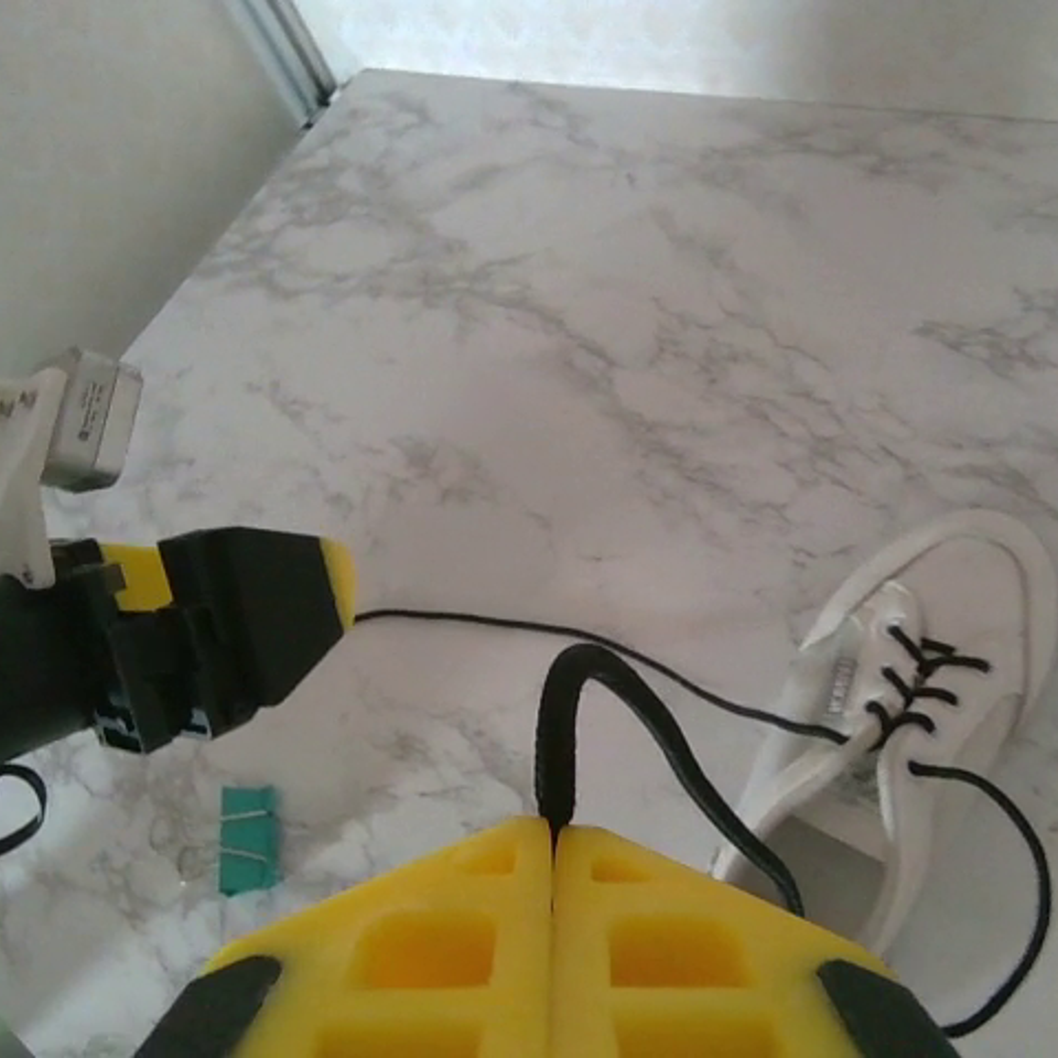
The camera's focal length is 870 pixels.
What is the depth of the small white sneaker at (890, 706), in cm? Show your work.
True size ≈ 8.1 cm
Opposite edges: (802, 653), (991, 766)
Size in the image = √((991 − 802)² + (766 − 653)²) = 220 px
Depth = focal length × true size / size in the image = 870 × 8.1 / 220 = 32.0 cm
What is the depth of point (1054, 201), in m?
0.48
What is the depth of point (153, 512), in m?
0.58
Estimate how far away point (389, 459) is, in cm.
53.8
